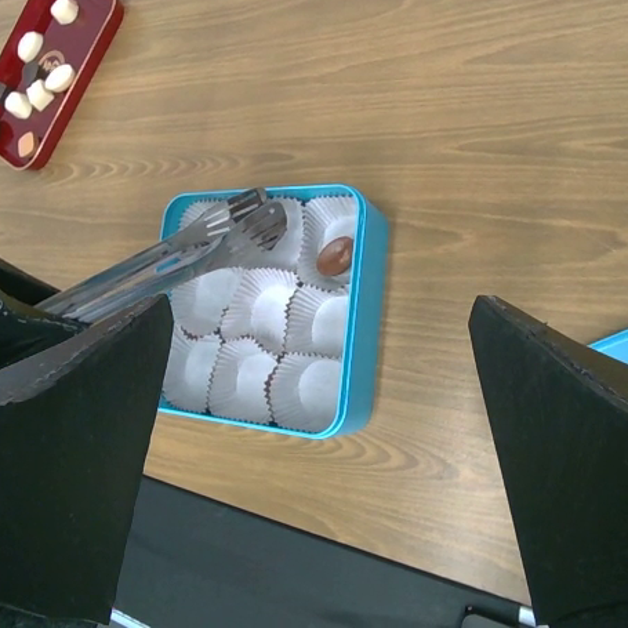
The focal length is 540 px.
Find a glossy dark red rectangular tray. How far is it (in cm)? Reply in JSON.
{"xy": [79, 44], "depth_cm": 65.0}
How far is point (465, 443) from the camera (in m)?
0.38
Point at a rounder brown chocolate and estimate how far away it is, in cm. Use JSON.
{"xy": [333, 261], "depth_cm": 43.0}
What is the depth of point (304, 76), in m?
0.50
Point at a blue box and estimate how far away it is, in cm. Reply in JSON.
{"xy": [370, 242], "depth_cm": 40.3}
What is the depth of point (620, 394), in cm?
7.9
